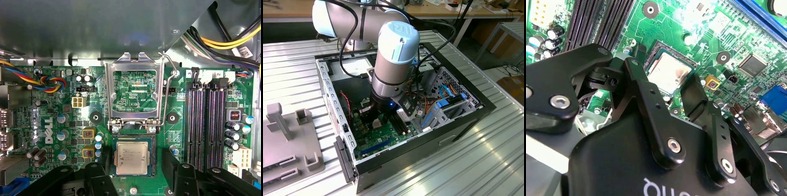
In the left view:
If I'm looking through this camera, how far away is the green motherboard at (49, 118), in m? Its depth is about 0.158 metres.
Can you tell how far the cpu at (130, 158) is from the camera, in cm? Roughly 15.4 centimetres.
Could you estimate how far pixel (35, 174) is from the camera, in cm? Depth: 16.0 centimetres.
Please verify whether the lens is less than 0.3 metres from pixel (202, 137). yes
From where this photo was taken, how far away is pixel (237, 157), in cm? Pixel (237, 157) sits about 15.3 centimetres away.
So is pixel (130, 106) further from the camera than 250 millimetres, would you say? no
